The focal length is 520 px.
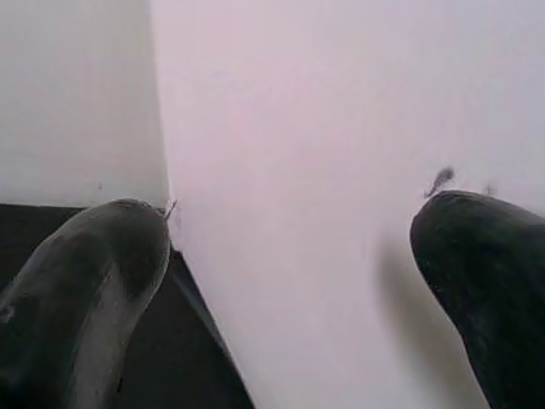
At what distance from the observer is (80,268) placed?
6.9cm

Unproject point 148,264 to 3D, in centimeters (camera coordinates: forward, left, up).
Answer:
(8.7, 2.1, -1.0)

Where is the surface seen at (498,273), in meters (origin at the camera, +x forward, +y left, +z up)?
(0.075, -0.032, -0.010)

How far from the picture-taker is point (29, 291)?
0.063 m

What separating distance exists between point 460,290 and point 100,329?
0.056 metres

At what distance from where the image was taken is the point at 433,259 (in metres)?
0.093

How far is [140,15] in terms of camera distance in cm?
44.7

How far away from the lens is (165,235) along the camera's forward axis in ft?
0.319

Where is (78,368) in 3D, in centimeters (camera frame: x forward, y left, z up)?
(6.0, 2.3, -1.9)

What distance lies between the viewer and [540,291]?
0.069 metres

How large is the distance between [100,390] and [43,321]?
14mm

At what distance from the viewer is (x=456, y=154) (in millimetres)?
111

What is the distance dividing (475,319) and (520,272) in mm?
13

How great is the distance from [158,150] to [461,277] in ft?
1.508

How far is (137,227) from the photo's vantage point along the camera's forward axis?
3.38 inches

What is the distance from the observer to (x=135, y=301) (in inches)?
3.28
